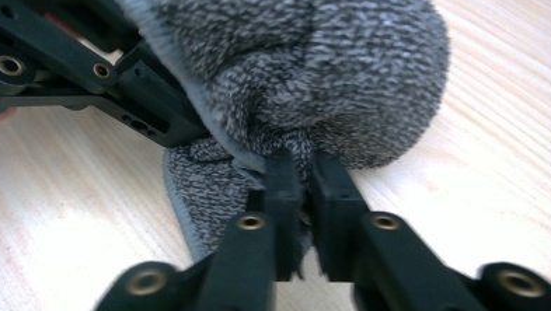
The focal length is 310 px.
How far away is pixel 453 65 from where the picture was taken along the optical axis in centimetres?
17.7

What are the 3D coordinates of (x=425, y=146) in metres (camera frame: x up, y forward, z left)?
(0.005, 0.150, -0.074)

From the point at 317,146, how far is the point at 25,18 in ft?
0.292

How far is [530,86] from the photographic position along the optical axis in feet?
0.579

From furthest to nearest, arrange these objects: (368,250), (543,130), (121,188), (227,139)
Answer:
(543,130) → (121,188) → (227,139) → (368,250)

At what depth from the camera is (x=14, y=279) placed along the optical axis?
107 mm

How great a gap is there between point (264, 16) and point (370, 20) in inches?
1.06

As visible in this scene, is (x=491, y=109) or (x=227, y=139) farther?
(x=491, y=109)

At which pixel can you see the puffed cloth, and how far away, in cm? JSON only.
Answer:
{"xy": [328, 63], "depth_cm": 7.9}

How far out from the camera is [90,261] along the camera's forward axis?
11.2 cm

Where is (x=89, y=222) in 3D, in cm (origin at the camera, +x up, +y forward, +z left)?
(-2.6, 11.7, 7.2)

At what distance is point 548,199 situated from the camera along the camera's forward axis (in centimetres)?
14.4

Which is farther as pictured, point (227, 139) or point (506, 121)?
point (506, 121)

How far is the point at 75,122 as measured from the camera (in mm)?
135

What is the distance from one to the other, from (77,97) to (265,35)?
60mm

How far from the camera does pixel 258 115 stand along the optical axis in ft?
0.301

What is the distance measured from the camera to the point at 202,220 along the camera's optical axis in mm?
97

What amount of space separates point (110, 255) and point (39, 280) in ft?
0.078
